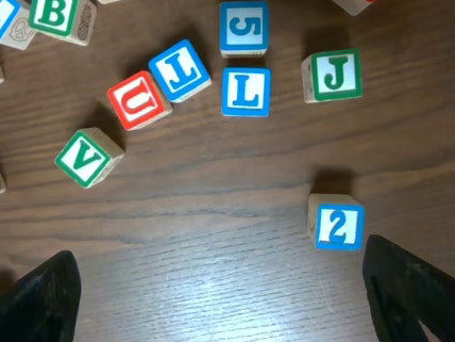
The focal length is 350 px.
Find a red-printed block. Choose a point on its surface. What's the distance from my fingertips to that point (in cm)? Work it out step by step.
Where the fingertips would meet: pixel (210, 275), depth ~ 9.5 cm
Red-printed block: pixel (142, 107), depth ~ 22.4 cm
Forward = object depth - fingertip depth = 22.4 - 9.5 = 12.9 cm
Right of the fingertips ~ -4.4 cm
Down from the fingertips ~ -6.2 cm
Straight-line distance = sqrt(forward**2 + right**2 + down**2) = sqrt(12.9**2 + (-4.4)**2 + (-6.2)**2) = 15.0 cm
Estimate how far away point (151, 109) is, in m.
0.22
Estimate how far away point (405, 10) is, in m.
0.23
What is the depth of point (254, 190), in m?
0.26
